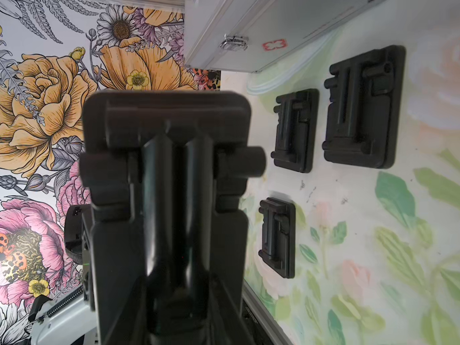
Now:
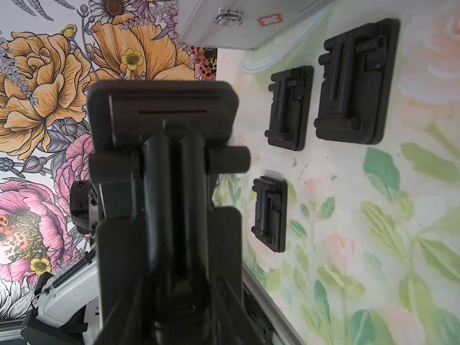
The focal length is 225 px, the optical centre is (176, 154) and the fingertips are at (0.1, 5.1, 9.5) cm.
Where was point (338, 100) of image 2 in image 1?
[346, 123]
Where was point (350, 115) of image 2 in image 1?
[360, 139]
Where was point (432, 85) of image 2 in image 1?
[443, 111]
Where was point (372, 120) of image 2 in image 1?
[382, 144]
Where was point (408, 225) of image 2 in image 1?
[427, 254]
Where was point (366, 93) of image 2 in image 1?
[375, 117]
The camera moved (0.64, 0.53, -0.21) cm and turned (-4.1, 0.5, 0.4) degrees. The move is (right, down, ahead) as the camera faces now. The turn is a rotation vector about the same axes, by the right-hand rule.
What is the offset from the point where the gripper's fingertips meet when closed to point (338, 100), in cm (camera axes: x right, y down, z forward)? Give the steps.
Same point in image 1: (346, 123)
Lens distortion: small
Without the rotation = (346, 123) rotated by (4.1, -0.5, -0.4) degrees = (345, 105)
Parallax in x = 345 - 338 = 7 px, too small to triangulate
Depth ≈ 24.9 cm
Right of the camera ≈ 18.0 cm
Down from the camera ≈ -5.6 cm
Offset = (right, down, depth) - fingertips = (18.0, -5.6, 24.9) - (0.1, 5.1, 9.5) = (17.9, -10.7, 15.4) cm
Would the fingertips close on that exact spot? no
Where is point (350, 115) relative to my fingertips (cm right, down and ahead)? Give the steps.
Same point in image 1: (360, 139)
Lens distortion: small
Without the rotation = (360, 139) rotated by (4.1, -0.5, -0.4) degrees = (358, 122)
Parallax in x = 358 - 350 = 8 px, too small to triangulate
Depth ≈ 24.4 cm
Right of the camera ≈ 19.0 cm
Down from the camera ≈ -4.0 cm
Offset = (right, down, depth) - fingertips = (19.0, -4.0, 24.4) - (0.1, 5.1, 9.5) = (18.9, -9.1, 14.9) cm
Would the fingertips close on that exact spot? no
